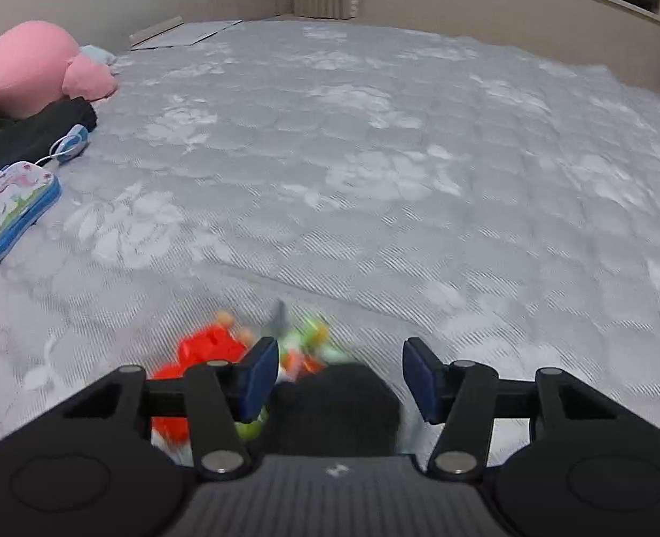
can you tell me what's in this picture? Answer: a black gripper is over a pale quilted mattress with a floral pattern, with some colourful items near the jaws and a few soft things off to the left.
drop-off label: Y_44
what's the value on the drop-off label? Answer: it's Y_44
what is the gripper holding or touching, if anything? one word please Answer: unclear
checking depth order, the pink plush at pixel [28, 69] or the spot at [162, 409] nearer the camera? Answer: spot at [162, 409]
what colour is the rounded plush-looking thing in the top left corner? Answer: light pink
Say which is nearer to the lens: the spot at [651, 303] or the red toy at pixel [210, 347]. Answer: red toy at pixel [210, 347]
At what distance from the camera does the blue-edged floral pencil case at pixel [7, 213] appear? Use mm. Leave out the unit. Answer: 357
